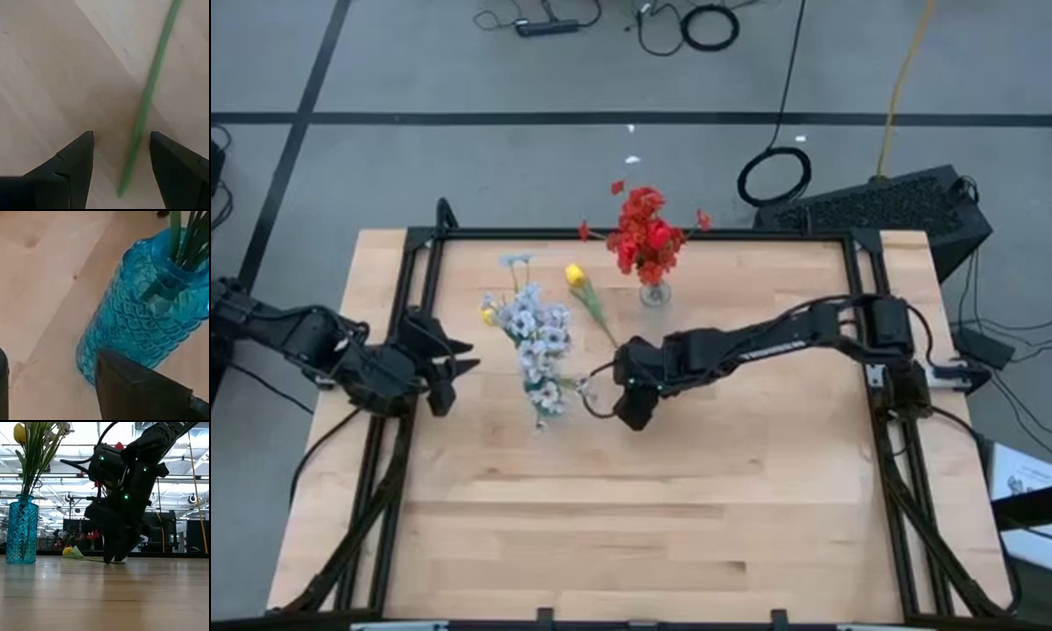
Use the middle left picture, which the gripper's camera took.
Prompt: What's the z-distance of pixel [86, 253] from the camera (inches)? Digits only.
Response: 13.7

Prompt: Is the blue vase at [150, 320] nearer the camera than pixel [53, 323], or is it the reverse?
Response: blue vase at [150, 320]

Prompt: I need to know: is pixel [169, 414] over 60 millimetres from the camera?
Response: yes

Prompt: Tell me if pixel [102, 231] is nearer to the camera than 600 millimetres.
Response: yes

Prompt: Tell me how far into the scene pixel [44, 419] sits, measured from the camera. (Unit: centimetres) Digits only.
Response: 26.7

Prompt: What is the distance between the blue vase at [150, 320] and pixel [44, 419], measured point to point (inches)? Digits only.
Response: 4.5

